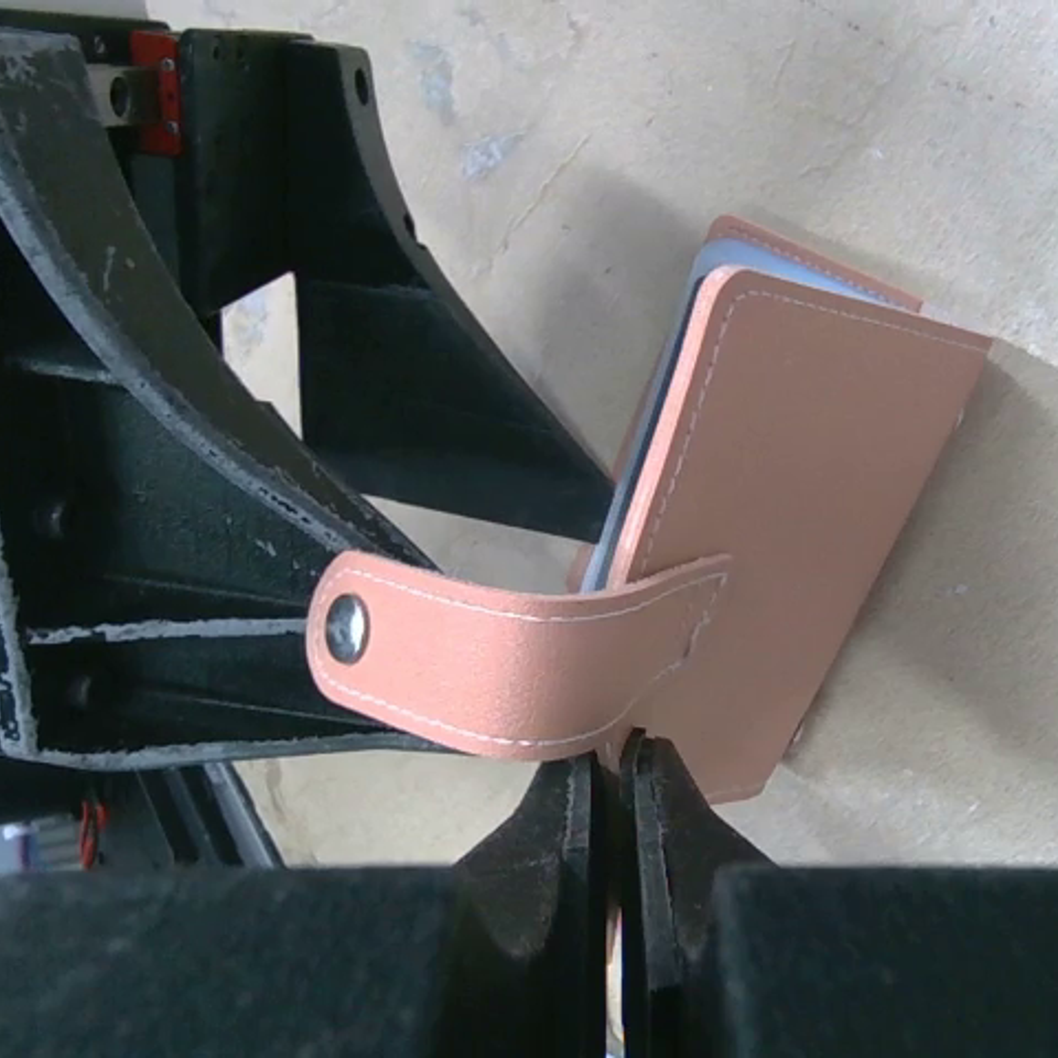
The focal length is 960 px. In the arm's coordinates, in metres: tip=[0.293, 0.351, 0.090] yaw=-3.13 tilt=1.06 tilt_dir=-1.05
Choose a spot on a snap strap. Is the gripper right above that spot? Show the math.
Snap strap: at (516, 651)
Spot straight below the gripper: (853, 743)
Gap right in the image ~ 0.012 m (measured parallel to the ground, though from here the point appears left of the landing spot)
Gap up in the image ~ 0.019 m
Image right, in the arm's axes = (cos(yaw), sin(yaw)) = (cos(-3.13), sin(-3.13)) = (-1.000, -0.012)
Image up, in the arm's axes = (-sin(yaw), cos(yaw)) = (0.012, -1.000)
Move = gap right * image right + gap up * image up = 0.012 * (-1.000, -0.012) + 0.019 * (0.012, -1.000) = (-0.012, -0.019) m
New position = tip + move = (0.293, 0.351) + (-0.012, -0.019) = (0.281, 0.332) m
Length of the move = sqrt((-0.012)**2 + (-0.019)**2) = 0.022 m
Lined up (within 0.02 m)? 0.022 >= 0.02, so no
